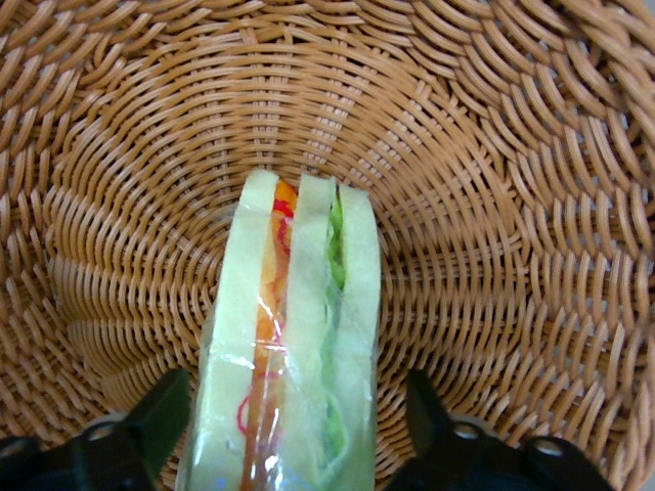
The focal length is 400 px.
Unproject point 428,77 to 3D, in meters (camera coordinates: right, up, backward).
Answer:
(0.037, 0.066, -0.150)

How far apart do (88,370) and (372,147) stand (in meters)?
0.17

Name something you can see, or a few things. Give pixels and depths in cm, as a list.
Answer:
- basket [491,205]: 15.7 cm
- sandwich [291,337]: 11.2 cm

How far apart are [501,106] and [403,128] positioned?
0.118 feet

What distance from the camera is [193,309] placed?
0.18 meters

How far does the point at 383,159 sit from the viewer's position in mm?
161

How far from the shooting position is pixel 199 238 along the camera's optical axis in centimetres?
17.7

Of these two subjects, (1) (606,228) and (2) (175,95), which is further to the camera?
(2) (175,95)

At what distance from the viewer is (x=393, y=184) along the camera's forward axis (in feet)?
0.53

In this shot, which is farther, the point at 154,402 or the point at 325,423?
the point at 154,402

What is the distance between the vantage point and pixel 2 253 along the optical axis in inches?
6.84

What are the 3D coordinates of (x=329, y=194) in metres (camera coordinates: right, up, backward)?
(0.000, 0.020, -0.141)

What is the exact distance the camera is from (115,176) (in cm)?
17.3

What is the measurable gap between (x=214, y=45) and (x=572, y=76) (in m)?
0.13

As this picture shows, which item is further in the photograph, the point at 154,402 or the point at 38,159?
the point at 38,159

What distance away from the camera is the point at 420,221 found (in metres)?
0.16

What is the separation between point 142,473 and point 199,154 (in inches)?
4.79

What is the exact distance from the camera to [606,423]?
0.14m
